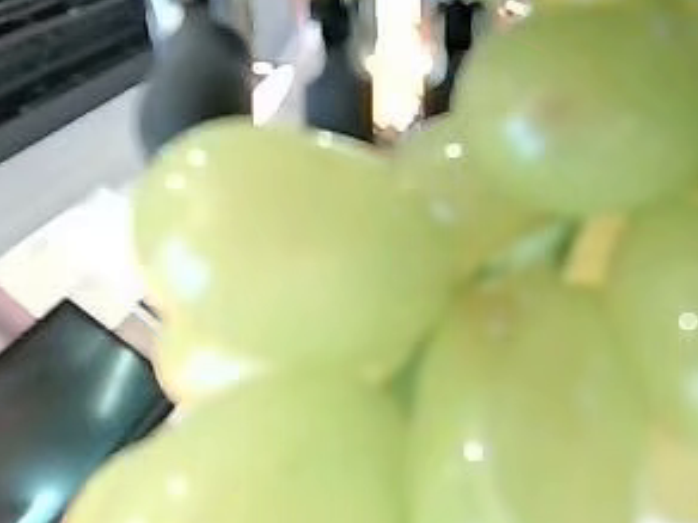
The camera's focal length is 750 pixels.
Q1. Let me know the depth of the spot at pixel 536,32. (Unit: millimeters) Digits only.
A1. 84

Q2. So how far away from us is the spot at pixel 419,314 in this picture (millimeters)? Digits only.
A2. 88

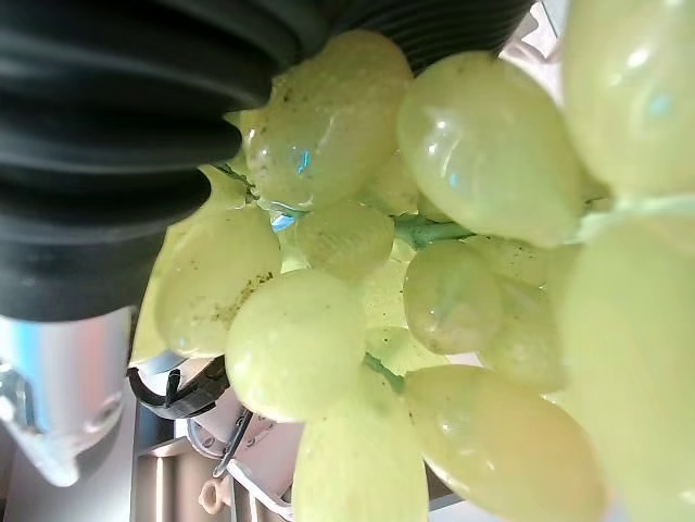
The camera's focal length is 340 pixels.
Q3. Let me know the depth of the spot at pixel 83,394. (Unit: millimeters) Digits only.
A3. 76

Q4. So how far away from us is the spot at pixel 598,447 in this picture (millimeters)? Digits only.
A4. 65

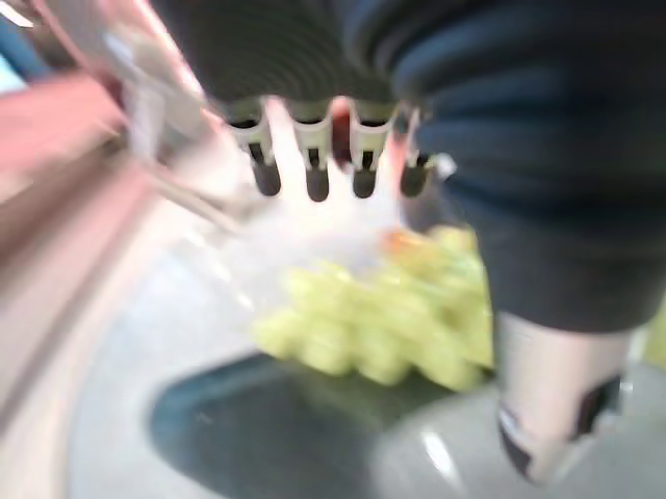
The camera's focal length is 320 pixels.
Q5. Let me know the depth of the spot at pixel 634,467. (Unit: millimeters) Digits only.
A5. 109

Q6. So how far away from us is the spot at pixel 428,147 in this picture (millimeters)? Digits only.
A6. 61

